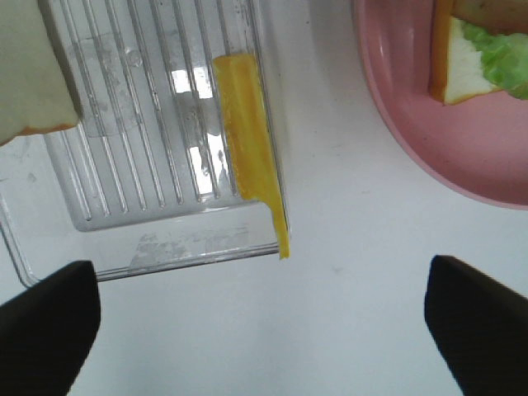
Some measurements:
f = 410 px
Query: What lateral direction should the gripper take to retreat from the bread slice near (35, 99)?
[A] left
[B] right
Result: B
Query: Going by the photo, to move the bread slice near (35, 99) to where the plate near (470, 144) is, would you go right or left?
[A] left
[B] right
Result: B
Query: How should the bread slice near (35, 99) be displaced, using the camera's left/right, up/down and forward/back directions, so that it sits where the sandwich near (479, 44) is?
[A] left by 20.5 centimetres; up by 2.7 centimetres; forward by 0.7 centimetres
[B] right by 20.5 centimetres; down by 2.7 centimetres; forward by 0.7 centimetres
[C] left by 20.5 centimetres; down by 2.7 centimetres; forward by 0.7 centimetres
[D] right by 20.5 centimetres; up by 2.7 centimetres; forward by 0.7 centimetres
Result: D
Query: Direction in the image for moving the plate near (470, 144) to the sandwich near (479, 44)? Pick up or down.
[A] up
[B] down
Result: A
